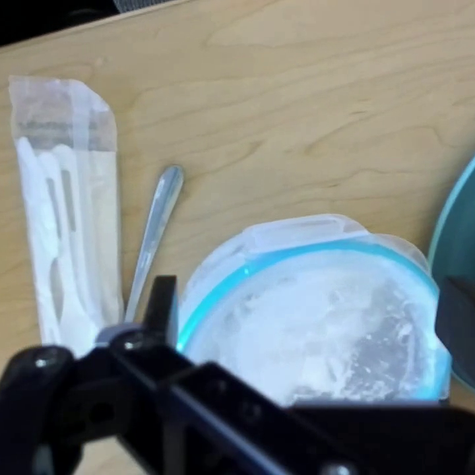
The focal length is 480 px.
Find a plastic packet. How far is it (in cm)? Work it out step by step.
Location: (63, 117)
Edges: (26, 216), (118, 211)
Span in the image = sqrt((118 - 26)^2 + (216 - 211)^2) = 92 px
True span: about 5.3 cm
Distance = focal length * true span / span in the image = 480 * 5.3 / 92 = 27.7 cm
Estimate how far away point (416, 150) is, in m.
0.317
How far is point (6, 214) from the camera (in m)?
0.279
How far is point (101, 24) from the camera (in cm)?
25.7
